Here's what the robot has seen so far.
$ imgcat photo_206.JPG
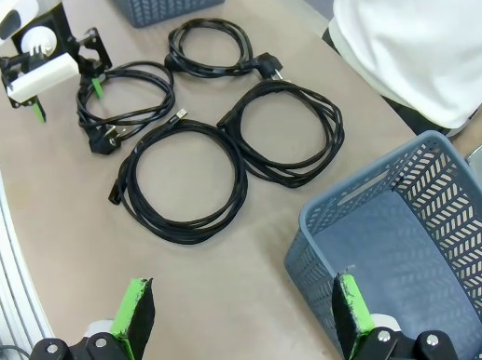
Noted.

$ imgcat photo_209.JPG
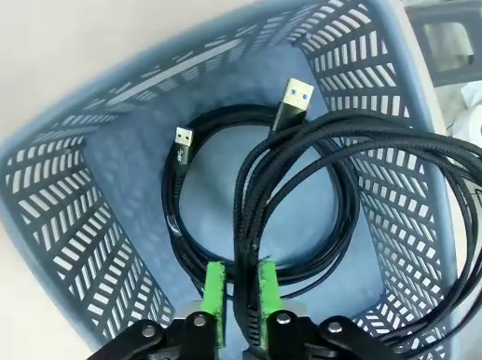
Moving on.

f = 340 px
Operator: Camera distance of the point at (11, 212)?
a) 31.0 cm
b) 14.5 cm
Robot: b) 14.5 cm
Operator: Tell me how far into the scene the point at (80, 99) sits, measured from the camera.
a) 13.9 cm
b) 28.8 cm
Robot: a) 13.9 cm
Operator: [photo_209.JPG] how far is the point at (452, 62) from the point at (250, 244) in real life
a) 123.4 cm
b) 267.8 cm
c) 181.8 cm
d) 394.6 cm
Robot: a) 123.4 cm
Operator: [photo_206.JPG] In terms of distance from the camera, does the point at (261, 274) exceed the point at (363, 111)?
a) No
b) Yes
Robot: a) No
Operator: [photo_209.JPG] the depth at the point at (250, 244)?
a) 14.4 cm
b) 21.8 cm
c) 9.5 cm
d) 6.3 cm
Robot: a) 14.4 cm
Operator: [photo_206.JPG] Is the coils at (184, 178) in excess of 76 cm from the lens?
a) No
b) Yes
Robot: a) No
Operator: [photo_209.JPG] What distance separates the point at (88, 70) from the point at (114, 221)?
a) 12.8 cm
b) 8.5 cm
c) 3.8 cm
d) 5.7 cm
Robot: a) 12.8 cm
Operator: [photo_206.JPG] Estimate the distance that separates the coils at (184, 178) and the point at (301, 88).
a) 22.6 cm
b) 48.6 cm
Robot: a) 22.6 cm
